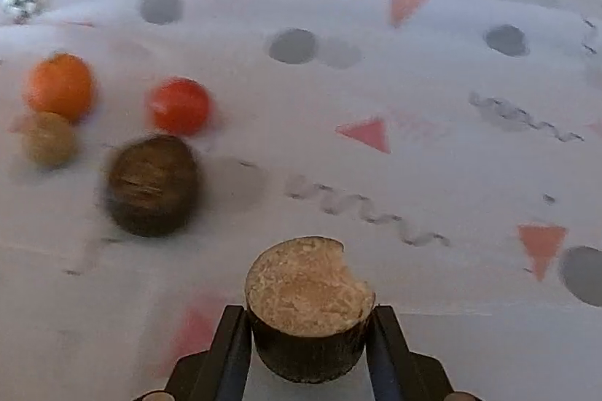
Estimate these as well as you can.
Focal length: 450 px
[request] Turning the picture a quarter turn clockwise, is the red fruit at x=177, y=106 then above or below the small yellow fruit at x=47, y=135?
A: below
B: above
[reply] A
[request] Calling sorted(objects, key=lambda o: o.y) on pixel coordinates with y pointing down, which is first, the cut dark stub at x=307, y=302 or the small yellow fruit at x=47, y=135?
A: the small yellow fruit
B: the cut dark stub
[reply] A
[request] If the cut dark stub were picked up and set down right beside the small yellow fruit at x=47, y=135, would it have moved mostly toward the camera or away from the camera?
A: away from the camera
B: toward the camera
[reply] A
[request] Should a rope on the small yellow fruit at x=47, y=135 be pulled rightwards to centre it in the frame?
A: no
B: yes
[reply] B
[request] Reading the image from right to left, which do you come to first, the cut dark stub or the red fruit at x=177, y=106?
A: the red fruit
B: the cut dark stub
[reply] B
